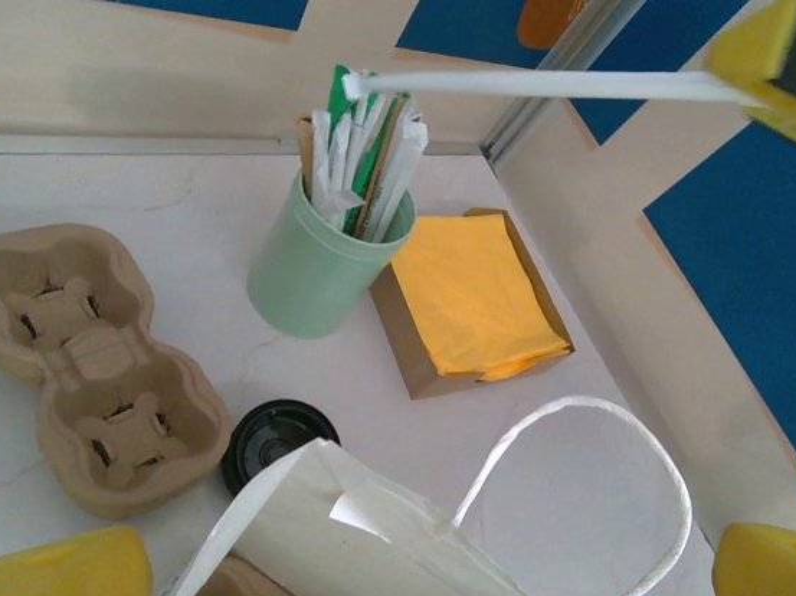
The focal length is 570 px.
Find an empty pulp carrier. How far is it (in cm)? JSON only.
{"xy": [91, 375], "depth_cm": 37.2}
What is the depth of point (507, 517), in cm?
57.7
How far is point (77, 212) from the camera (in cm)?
50.3
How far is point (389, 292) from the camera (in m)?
0.59
